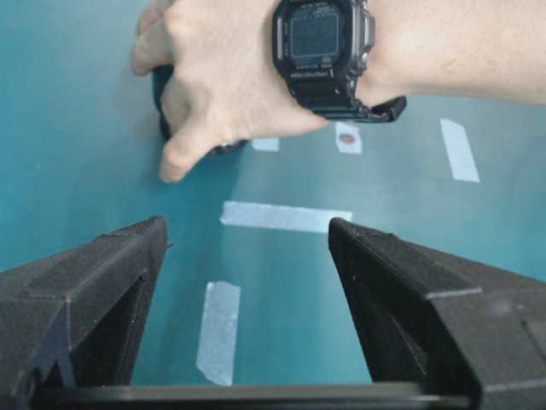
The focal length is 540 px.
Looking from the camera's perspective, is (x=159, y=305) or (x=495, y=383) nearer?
(x=495, y=383)

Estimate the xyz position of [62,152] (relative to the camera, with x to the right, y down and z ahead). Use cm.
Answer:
(-12.8, -3.1, 34.6)

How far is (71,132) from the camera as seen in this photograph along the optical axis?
0.36 metres

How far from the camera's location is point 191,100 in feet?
0.89

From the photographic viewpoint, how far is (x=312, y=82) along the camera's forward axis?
0.734 ft

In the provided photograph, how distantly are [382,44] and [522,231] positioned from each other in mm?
191

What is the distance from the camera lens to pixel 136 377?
0.26 meters

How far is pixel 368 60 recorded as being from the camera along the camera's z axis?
21.9 cm

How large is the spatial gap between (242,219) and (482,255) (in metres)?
0.15

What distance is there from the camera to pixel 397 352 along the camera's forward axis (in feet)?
0.37

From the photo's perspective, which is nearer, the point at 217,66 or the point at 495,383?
the point at 495,383

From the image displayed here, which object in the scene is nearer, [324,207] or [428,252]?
[428,252]

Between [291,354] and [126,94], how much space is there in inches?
8.87

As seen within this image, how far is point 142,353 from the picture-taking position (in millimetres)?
263

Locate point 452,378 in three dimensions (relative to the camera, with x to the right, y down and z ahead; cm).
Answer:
(2.6, 2.4, 7.4)

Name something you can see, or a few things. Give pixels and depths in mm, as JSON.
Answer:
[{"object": "watch", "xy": [325, 47], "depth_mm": 214}]

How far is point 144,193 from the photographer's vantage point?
13.02 inches

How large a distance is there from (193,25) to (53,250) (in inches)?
5.64
